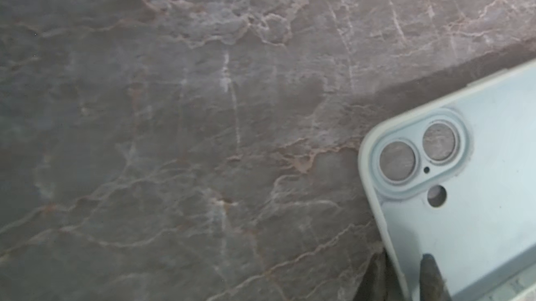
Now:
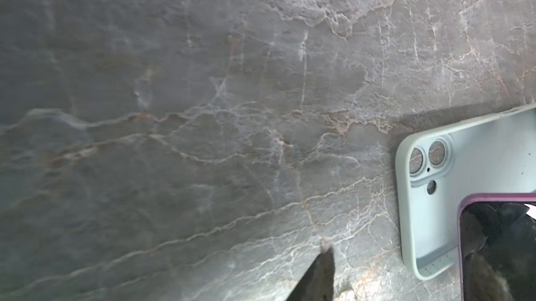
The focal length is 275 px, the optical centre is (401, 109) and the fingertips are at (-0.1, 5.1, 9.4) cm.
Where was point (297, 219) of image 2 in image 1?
[262, 297]
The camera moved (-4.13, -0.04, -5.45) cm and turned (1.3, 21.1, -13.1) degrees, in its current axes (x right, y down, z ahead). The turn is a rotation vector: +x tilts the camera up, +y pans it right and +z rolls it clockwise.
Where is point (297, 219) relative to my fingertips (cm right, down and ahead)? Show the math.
Same point in image 1: (262, 297)
Lens distortion: small
With the camera's turn undone = (262, 297) rotated by (-1.3, -21.1, 13.1) degrees = (27, 315)
Disparity in x = 27 - 297 = -270 px
Pixels from centre = 27 - 401 = -374 px
Depth = (focal length · move right - pixels from centre · move ahead) / disparity = (275 · (-4.13) - (-374) · (-5.45)) / (-270) = (-1135.75 - 2038.3) / (-270) = -3174.05 / (-270) = 11.8 cm
Right of the camera ≈ -4.5 cm
Down from the camera ≈ 4.4 cm
From the fingertips = (right, down, depth) - fingertips = (-4.5, 4.4, 11.8) - (-0.1, 5.1, 9.4) = (-4.4, -0.7, 2.4) cm
Between the fingers? no
